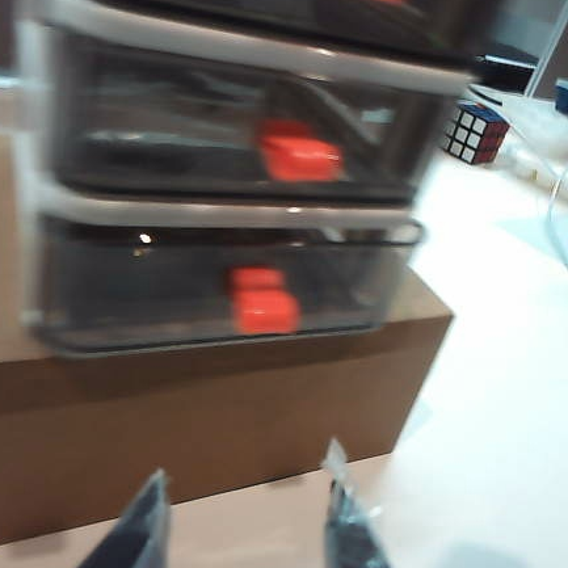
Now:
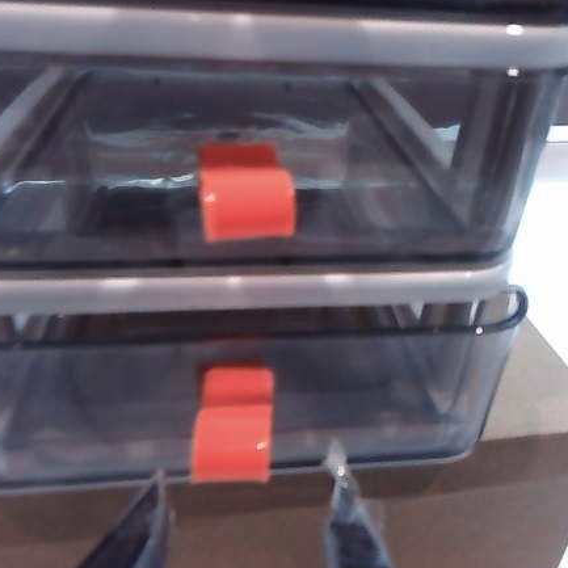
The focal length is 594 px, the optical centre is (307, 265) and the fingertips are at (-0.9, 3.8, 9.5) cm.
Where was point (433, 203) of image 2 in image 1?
[368, 167]
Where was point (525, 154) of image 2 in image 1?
[430, 143]
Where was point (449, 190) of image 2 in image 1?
[379, 159]
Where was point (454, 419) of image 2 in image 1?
[374, 305]
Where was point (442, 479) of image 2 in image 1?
[355, 349]
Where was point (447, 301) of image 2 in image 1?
[379, 228]
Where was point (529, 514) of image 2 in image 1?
[401, 373]
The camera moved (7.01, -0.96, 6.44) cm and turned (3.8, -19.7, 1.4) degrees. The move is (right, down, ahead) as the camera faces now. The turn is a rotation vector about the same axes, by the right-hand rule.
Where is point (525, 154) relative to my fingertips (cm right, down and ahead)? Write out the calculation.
Match in image 1: (430, 143)
Lens distortion: small
Without the rotation = (430, 143) rotated by (-3.8, 19.7, -1.4) degrees = (663, 163)
Disparity in x = 663 − 525 = 138 px
Pixels from centre = 663 − 307 = 356 px
Depth = (focal length × move right − pixels from centre × move ahead) ÷ disparity = (594 × 7.01 − 356 × 6.44) ÷ 138 = (4163.94 − 2292.64) ÷ 138 = 1871.3 ÷ 138 = 13.6 cm
Right of the camera = (x − centre x) × depth ÷ focal length = (525 − 307) × 13.6 ÷ 594 = 5.0 cm
Down from the camera = (y − centre y) × depth ÷ focal length = (154 − 265) × 13.6 ÷ 594 = -2.5 cm
Offset = (right, down, depth) − fingertips = (5.0, -2.5, 13.6) − (-0.9, 3.8, 9.5) = (5.9, -6.3, 4.1) cm
Between the fingers? no
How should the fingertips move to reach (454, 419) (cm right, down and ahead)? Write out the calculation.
Match in image 1: (374, 305)
Lens distortion: small
Without the rotation = (374, 305) rotated by (-3.8, 19.7, -1.4) degrees = (602, 347)
Disparity in x = 602 − 454 = 148 px
Pixels from centre = 602 − 307 = 295 px
Depth = (focal length × move right − pixels from centre × move ahead) ÷ disparity = (594 × 7.01 − 295 × 6.44) ÷ 148 = (4163.94 − 1899.8) ÷ 148 = 2264.14 ÷ 148 = 15.3 cm
Right of the camera = (x − centre x) × depth ÷ focal length = (454 − 307) × 15.3 ÷ 594 = 3.8 cm
Down from the camera = (y − centre y) × depth ÷ focal length = (419 − 265) × 15.3 ÷ 594 = 4.0 cm
Offset = (right, down, depth) − fingertips = (3.8, 4.0, 15.3) − (-0.9, 3.8, 9.5) = (4.7, 0.2, 5.8) cm
Between the fingers? no
